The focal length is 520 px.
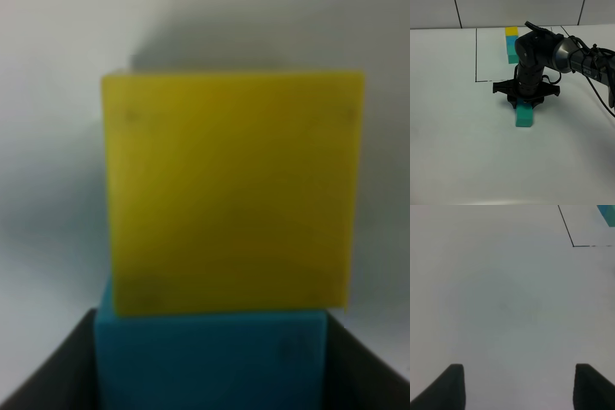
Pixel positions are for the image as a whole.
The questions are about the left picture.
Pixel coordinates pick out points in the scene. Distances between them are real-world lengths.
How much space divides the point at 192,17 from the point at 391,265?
78 mm

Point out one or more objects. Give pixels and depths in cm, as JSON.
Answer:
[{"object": "blue cube", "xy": [211, 359], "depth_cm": 10.3}]

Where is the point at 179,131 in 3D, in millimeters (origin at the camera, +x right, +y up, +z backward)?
(-5, 13, -93)

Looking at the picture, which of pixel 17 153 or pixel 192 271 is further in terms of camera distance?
pixel 17 153

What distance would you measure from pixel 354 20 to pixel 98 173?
0.232 ft

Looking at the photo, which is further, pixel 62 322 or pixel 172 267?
pixel 62 322

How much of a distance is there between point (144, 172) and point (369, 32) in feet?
0.207

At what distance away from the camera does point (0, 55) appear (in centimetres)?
12.7

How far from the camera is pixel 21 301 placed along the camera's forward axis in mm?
146

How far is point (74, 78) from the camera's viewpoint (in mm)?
127

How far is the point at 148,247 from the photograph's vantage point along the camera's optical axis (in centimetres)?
9.8

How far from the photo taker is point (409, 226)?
13.1cm

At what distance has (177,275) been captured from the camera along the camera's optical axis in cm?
10.0

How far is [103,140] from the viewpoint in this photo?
130 mm

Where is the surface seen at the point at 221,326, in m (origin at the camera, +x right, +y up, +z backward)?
(0.003, -0.024, -0.102)

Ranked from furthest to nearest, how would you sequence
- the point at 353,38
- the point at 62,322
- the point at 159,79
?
the point at 62,322
the point at 353,38
the point at 159,79

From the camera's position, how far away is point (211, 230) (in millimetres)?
98
